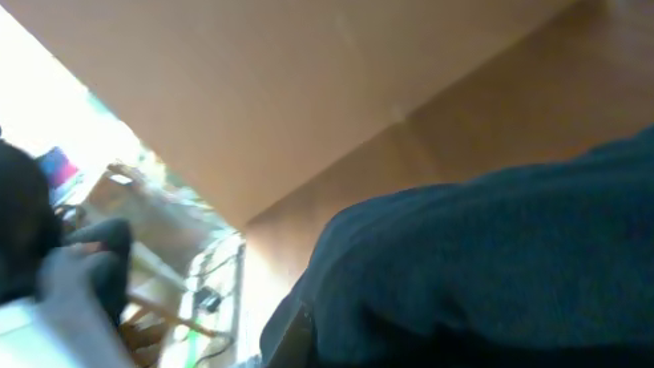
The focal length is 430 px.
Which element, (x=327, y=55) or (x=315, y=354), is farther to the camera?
(x=327, y=55)

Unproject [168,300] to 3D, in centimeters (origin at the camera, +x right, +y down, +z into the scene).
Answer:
(-102.2, 75.2, 280.3)

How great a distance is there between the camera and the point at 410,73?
2.543ft

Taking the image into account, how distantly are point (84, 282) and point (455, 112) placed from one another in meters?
0.608

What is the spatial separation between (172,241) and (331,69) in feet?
8.315

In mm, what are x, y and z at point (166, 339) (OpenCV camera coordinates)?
(-844, 819, 2301)

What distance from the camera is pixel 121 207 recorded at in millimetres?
2700

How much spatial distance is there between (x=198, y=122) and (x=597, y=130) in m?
0.606

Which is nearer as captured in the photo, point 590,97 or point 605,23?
point 590,97

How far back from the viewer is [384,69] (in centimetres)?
76.3

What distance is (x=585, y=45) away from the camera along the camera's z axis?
0.639 m

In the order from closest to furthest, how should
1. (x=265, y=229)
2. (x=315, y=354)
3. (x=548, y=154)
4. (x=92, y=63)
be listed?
1. (x=315, y=354)
2. (x=548, y=154)
3. (x=92, y=63)
4. (x=265, y=229)

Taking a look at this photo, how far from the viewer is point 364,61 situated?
75.0 centimetres

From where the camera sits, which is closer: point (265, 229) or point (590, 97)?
point (590, 97)

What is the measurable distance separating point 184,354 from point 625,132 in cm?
230.2

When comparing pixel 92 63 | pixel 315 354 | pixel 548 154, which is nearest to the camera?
pixel 315 354

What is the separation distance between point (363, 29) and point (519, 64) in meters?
0.266

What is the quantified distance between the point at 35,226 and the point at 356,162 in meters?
0.605

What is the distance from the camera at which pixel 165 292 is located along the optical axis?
2829 mm

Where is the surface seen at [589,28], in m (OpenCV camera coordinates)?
(0.412, -0.244, 0.662)

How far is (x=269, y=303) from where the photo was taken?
26.07 inches

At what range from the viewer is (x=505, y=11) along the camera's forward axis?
29.17 inches

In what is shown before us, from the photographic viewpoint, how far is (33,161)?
0.257 meters
